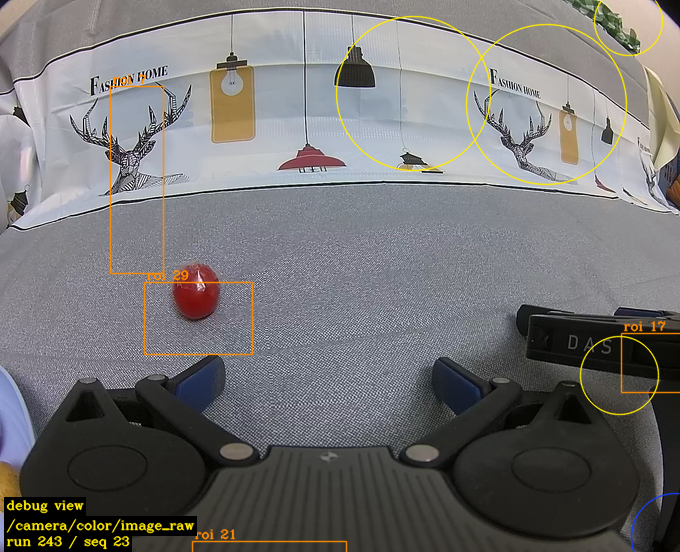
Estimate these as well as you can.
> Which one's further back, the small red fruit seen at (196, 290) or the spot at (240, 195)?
the spot at (240, 195)
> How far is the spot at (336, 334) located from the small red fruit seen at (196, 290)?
~83 mm
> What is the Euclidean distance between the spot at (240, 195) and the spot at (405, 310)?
~204 mm
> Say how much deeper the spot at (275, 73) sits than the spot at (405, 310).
~165 mm
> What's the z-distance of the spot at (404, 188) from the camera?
~324 mm
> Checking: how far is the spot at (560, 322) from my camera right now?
~109 mm
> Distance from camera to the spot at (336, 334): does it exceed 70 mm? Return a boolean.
true
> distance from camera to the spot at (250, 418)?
~127 mm
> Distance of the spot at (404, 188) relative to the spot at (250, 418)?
~278 mm
